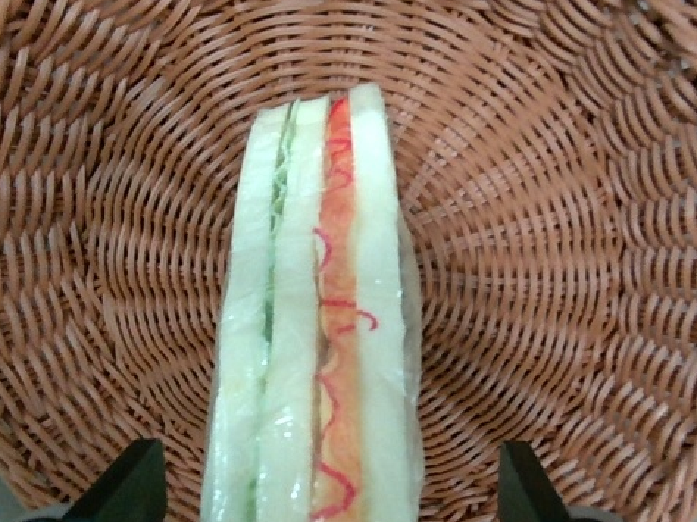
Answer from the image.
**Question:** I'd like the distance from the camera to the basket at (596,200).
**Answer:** From where the picture was taken, the basket at (596,200) is about 8.4 inches away.

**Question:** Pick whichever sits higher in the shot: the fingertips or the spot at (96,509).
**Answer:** The fingertips are higher in the shot.

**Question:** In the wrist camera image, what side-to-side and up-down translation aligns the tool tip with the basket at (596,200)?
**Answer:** The planar move that aligns the end effector with the basket at (596,200) is 3.7 inches right and 2.7 inches up.

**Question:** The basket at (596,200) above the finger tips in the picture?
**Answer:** Yes.

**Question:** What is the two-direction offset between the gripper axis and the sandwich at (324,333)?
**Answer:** Aiming the tool tip at the sandwich at (324,333) without moving forward requires 0.1 inches left and 1.5 inches up.

